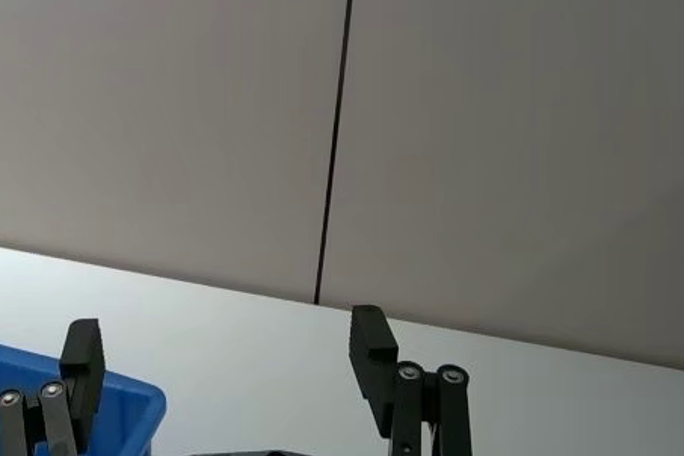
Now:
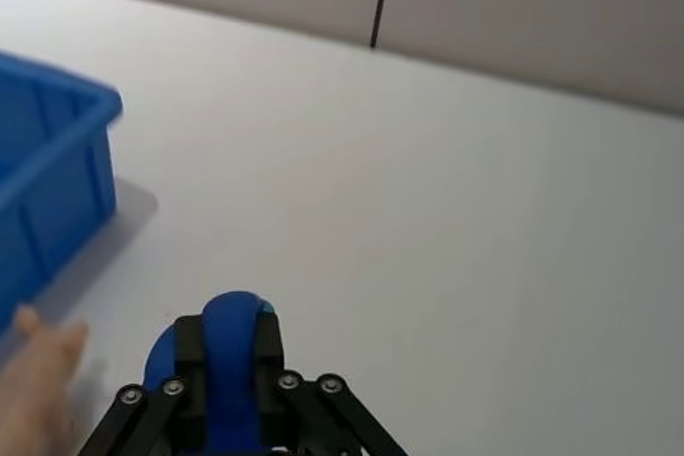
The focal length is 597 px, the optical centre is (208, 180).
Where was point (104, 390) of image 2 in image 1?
out of view
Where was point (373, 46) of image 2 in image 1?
[317, 303]
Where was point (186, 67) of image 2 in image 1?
[172, 333]
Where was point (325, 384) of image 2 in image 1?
on the gripper
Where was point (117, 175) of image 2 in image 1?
hidden
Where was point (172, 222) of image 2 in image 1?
out of view
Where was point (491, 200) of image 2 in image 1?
hidden
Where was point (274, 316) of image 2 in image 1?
out of view
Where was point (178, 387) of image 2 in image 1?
out of view
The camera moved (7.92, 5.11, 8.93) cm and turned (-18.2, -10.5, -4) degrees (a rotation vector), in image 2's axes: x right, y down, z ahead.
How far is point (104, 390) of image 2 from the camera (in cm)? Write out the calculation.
Same point in image 1: out of view, so can't triangulate
Depth ≈ 24.9 cm
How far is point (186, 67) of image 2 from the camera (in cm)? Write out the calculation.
Same point in image 1: (172, 333)
Lens distortion: small
Without the rotation = (172, 333) rotated by (18.2, 10.5, 4) degrees = (278, 141)
Disparity in x = 278 − 186 = 92 px
Pixels from centre = 278 − 208 = 70 px
Depth = (focal length × move right − pixels from centre × move ahead) ÷ disparity = (597 × 7.92 − 70 × 8.93) ÷ 92 = (4728.24 − 625.1) ÷ 92 = 4103.14 ÷ 92 = 44.6 cm
